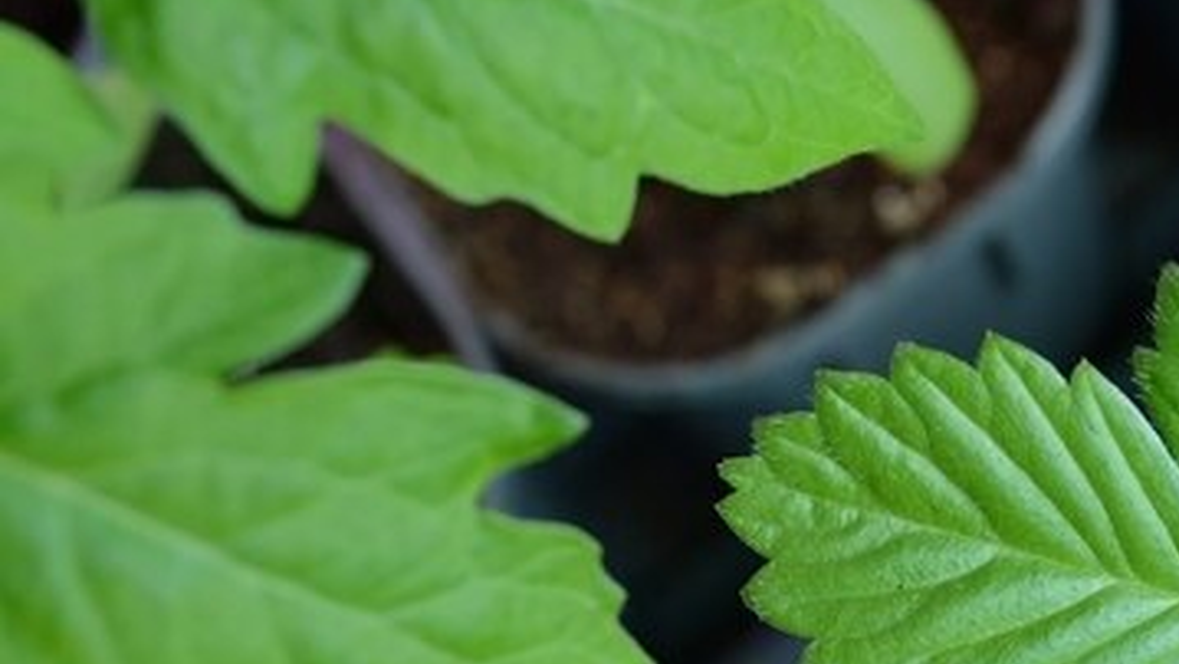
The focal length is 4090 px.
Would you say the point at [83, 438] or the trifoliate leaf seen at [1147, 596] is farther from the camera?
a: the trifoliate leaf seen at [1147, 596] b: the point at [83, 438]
a: the trifoliate leaf seen at [1147, 596]
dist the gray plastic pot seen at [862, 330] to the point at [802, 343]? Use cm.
0.9 centimetres
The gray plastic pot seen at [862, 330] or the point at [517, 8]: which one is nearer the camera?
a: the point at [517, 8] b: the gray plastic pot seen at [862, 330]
a: the point at [517, 8]
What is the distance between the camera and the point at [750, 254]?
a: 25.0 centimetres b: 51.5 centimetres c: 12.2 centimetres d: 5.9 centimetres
b: 51.5 centimetres
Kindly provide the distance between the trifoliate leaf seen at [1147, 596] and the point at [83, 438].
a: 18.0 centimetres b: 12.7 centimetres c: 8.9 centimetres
c: 8.9 centimetres
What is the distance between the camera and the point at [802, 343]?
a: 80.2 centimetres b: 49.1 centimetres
b: 49.1 centimetres
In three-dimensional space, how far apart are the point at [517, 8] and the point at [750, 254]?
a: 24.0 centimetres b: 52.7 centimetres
a: 24.0 centimetres
